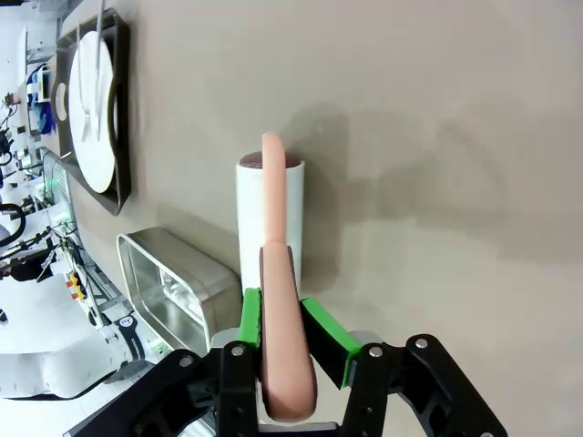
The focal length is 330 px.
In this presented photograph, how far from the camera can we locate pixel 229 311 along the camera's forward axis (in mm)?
298

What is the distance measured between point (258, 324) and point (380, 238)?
0.112 meters

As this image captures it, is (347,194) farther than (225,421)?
Yes

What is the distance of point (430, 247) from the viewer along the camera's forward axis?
0.604 feet

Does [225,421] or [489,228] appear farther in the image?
[489,228]

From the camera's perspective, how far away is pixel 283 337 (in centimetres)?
11.4

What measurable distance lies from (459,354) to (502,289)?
0.058m

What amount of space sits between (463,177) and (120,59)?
15.41 inches

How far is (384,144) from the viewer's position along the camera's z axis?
18.4 cm

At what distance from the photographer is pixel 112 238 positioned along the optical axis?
21.74 inches

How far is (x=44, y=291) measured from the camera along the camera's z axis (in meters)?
2.763

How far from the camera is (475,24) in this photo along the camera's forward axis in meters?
0.128

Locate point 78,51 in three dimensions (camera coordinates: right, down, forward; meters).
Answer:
(-0.350, -0.282, 0.408)

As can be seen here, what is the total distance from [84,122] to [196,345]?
0.416 m

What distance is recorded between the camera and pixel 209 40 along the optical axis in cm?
24.9

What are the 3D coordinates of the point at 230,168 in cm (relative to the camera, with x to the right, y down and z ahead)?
(-5.3, -4.7, 27.6)

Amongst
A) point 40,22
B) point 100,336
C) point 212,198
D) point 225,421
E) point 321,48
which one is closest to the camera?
point 225,421

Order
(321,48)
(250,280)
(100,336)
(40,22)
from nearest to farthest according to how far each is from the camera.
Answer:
(321,48)
(250,280)
(100,336)
(40,22)

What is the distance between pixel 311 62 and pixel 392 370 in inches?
7.19

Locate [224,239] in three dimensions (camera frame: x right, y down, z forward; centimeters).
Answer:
(-6.5, 1.5, 31.2)

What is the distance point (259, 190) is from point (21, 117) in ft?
14.183

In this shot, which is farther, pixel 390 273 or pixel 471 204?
pixel 390 273

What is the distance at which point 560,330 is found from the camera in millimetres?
139
